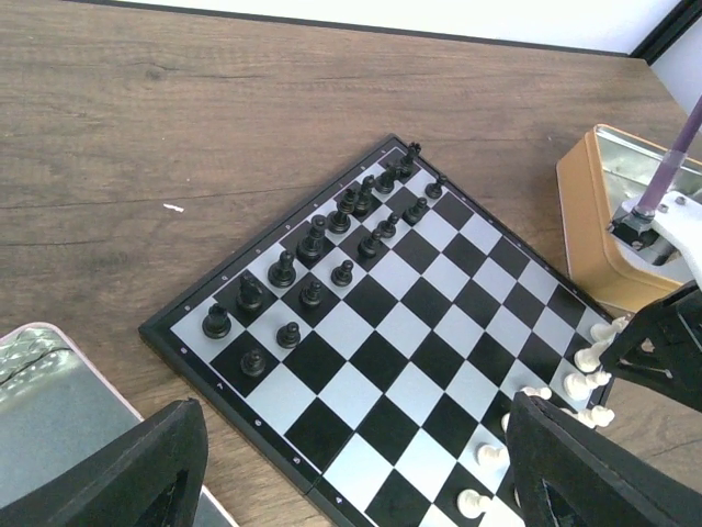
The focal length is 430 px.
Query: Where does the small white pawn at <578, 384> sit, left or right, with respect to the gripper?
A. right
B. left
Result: A.
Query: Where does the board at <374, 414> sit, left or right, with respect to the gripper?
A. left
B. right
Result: B.
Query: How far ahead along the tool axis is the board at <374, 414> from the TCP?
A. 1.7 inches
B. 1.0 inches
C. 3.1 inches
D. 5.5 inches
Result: D.
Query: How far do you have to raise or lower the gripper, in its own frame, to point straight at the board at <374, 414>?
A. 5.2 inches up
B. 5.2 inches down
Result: B.
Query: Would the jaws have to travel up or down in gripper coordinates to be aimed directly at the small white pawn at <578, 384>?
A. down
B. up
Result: A.
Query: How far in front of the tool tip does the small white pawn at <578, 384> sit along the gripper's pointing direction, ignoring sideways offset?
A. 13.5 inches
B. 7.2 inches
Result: B.
